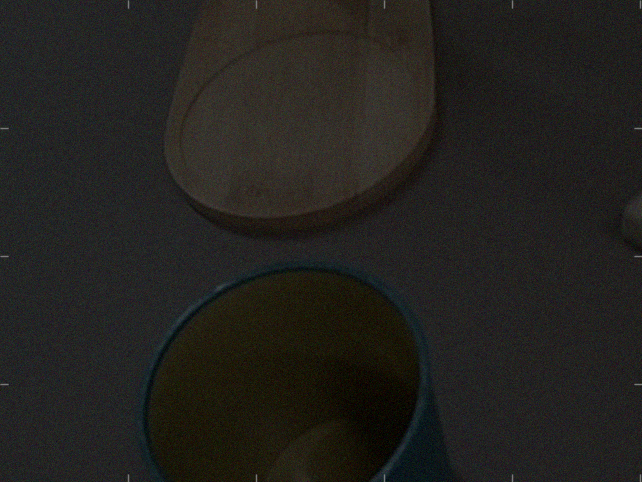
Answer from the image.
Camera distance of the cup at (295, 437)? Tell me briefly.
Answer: 12.5 in or so.
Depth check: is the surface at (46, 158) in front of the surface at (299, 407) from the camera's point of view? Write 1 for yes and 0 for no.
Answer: 0
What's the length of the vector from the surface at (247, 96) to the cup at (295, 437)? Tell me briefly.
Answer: I'd say 7.8 in.
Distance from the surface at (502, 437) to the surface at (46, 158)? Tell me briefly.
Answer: 11.5 in or so.
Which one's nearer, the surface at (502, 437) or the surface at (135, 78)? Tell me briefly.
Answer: Closer: the surface at (502, 437)
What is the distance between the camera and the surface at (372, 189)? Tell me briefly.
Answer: I'd say 15.1 in.
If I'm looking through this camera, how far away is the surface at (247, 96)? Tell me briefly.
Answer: Around 17.5 in.
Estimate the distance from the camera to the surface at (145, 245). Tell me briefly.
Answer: Depth: 16.1 in.
